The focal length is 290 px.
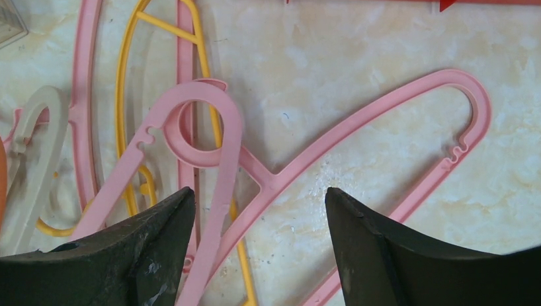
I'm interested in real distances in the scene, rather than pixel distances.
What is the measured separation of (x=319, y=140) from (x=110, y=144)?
0.20 meters

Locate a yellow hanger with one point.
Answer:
(122, 72)

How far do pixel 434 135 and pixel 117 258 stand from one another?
290 mm

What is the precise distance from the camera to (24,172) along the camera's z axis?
26.3 cm

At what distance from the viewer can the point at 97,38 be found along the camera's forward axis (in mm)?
267

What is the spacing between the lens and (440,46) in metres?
0.28

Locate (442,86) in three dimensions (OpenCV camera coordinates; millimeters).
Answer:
(167, -65, 276)

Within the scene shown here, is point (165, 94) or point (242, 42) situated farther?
point (242, 42)

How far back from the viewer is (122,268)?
7.3cm

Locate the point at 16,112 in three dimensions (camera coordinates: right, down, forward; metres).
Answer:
(-0.238, -0.038, 0.264)

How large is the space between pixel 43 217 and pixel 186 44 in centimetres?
21.2

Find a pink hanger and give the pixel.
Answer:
[359, 118]

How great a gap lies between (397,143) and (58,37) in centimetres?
33.8

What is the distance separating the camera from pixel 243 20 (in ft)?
0.89

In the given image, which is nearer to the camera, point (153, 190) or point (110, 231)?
point (110, 231)

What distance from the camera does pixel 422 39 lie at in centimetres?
27.7

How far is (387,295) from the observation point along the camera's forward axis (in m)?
0.08

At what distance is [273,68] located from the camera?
0.895ft

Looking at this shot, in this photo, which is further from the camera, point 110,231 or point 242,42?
point 242,42
